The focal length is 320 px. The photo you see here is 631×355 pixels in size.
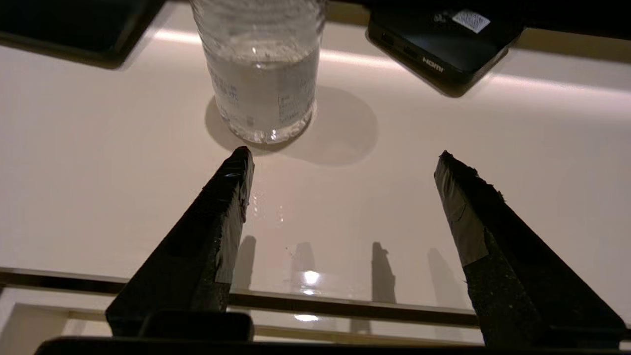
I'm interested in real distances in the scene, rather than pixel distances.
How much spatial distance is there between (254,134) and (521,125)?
0.204m

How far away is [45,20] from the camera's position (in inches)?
9.53

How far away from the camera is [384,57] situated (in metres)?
0.269

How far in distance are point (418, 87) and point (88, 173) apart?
0.239m

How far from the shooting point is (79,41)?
0.778 ft

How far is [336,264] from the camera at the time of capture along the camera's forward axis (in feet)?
0.605

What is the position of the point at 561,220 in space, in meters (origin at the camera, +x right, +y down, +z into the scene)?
(0.165, 0.029, 0.212)

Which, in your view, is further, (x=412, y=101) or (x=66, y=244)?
(x=412, y=101)

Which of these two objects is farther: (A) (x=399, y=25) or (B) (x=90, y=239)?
(A) (x=399, y=25)

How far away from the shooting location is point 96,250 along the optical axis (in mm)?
174

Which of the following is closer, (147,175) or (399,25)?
(147,175)

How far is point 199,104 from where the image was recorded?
0.226 m

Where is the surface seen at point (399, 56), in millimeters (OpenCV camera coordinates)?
(72, -103, 272)

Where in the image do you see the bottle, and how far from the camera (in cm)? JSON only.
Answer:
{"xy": [262, 73], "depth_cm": 17.2}

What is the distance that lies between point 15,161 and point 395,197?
0.235m

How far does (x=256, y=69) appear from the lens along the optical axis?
169mm

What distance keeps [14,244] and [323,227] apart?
0.169 meters

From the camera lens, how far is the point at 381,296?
180mm
